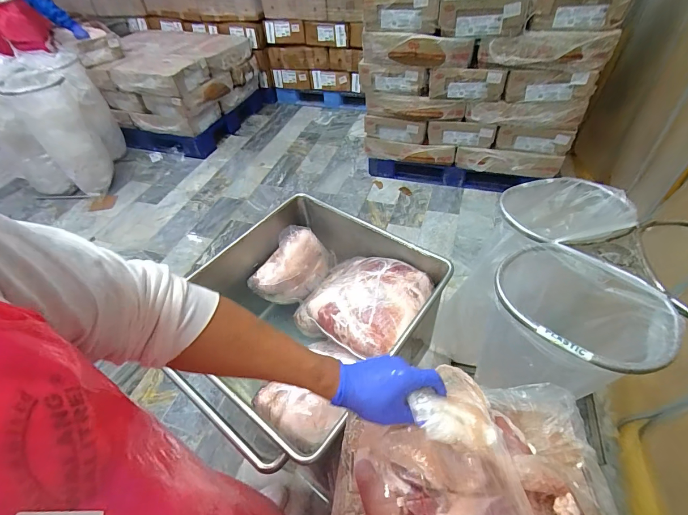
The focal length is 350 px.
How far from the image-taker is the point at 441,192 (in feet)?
7.15

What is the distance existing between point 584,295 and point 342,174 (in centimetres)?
183.9

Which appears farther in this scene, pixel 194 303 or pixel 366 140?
pixel 366 140

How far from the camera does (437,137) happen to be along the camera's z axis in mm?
1983

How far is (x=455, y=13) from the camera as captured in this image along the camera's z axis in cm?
147.1

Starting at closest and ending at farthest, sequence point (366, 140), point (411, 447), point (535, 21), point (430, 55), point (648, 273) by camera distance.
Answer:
1. point (411, 447)
2. point (648, 273)
3. point (535, 21)
4. point (430, 55)
5. point (366, 140)

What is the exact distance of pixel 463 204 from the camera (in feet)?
6.81

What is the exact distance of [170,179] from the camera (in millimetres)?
2599

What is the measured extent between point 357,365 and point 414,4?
5.380 ft

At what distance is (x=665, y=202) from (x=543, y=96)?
680 mm

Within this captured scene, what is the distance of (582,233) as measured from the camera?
0.86 meters

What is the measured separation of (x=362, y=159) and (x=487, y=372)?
1783 millimetres

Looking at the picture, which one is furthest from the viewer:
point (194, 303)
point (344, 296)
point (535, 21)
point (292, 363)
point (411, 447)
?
point (535, 21)

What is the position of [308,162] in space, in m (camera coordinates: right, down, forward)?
(-0.267, -0.720, 2.620)

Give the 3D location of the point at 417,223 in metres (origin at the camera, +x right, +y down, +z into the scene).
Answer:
(0.427, -0.199, 2.021)

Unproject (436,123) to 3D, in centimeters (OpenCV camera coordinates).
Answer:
(51.1, -74.4, 192.9)

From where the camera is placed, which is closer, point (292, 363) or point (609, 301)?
point (292, 363)

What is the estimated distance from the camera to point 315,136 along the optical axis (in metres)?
2.78

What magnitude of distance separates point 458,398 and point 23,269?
48.8 centimetres

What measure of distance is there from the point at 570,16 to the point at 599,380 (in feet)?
4.64

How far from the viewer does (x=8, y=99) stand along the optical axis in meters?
2.02

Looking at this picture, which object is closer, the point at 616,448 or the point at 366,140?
the point at 616,448

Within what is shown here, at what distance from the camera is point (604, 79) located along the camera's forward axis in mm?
2025
